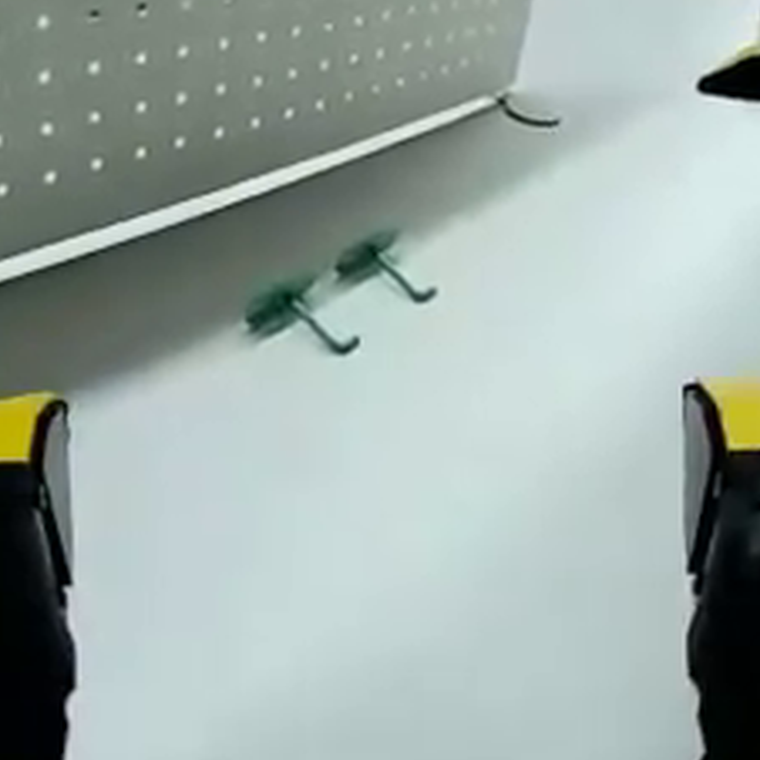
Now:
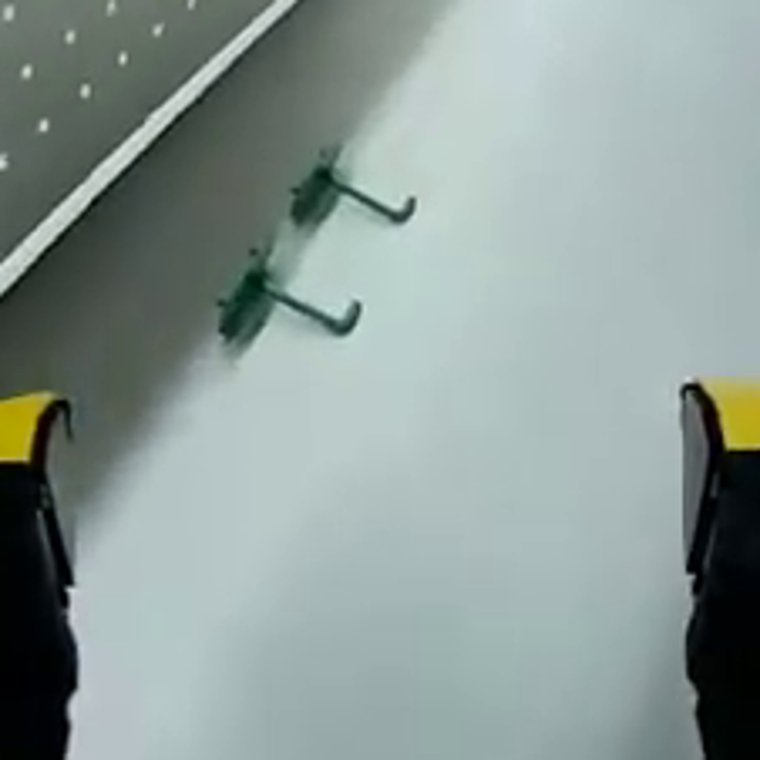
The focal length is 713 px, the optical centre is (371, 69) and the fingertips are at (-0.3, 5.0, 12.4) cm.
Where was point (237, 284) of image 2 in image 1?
[271, 293]
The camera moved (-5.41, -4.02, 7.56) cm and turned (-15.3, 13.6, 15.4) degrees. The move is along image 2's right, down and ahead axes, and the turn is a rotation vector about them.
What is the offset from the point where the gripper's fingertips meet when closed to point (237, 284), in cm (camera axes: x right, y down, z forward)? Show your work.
In image 1: (271, 293)
Lens distortion: small
Without the rotation = (271, 293) rotated by (15.3, -13.6, -15.4) degrees = (140, 144)
Shift in y = 144 - 284 = -140 px
Pixels from centre = 144 - 69 = 75 px
Depth = (focal length × move down - pixels from centre × move ahead) / shift = (713 × (-4.02) - 75 × 7.56) / (-140) = (-2866.26 - 567) / (-140) = -3433.26 / (-140) = 24.5 cm
Right of the camera ≈ -4.8 cm
Down from the camera ≈ 7.8 cm
Offset = (right, down, depth) - fingertips = (-4.8, 7.8, 24.5) - (-0.3, 5.0, 12.4) = (-4.5, 2.8, 12.1) cm
Between the fingers? no
